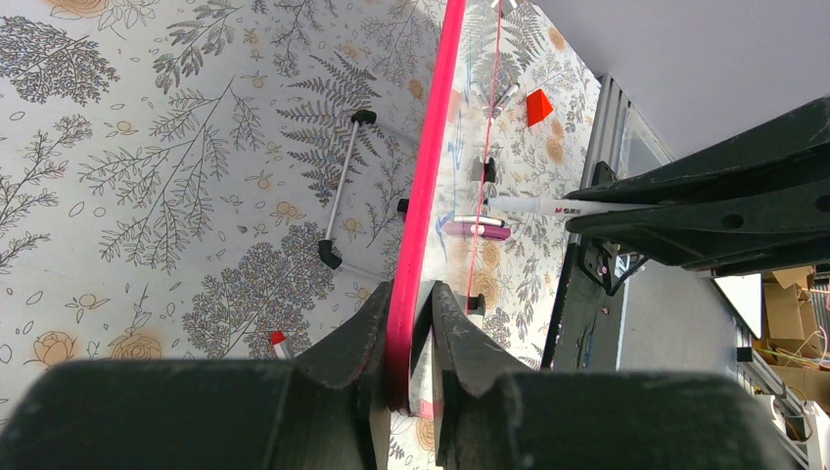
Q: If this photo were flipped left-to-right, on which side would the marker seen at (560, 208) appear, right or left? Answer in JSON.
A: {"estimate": "left"}
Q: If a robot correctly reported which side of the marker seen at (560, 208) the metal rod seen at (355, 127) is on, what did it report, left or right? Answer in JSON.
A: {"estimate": "left"}
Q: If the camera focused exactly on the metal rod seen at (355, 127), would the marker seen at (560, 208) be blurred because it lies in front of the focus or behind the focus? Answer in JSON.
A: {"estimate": "in front of the focus"}
